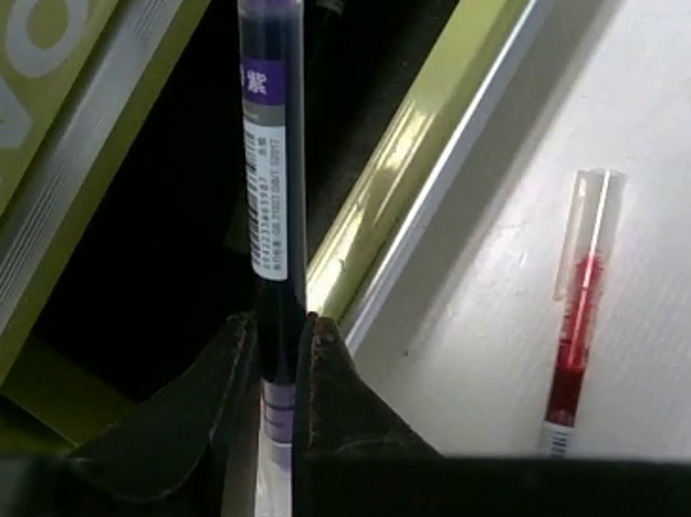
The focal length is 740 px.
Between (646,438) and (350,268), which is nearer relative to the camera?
(350,268)

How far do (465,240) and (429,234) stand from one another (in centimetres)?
1.2

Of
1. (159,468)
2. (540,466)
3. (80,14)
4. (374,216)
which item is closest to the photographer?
(540,466)

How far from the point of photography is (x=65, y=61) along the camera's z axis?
11.8cm

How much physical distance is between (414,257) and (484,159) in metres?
0.04

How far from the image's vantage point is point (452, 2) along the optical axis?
0.797ft

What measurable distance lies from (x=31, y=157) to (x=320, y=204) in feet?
0.43

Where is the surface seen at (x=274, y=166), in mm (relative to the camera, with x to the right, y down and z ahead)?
(-11, -14, 112)

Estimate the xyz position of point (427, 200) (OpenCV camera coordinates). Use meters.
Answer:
(0.020, -0.014, 0.186)

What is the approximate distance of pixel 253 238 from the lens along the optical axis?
12.3 centimetres

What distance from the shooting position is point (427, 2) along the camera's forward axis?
0.796 ft

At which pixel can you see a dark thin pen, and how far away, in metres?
(270,151), 0.110 metres

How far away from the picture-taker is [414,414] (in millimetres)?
253

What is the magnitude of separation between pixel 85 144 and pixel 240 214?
0.350 ft

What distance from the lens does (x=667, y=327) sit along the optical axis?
0.24m

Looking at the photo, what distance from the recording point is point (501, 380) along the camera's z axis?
0.821ft

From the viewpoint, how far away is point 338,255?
18.0cm
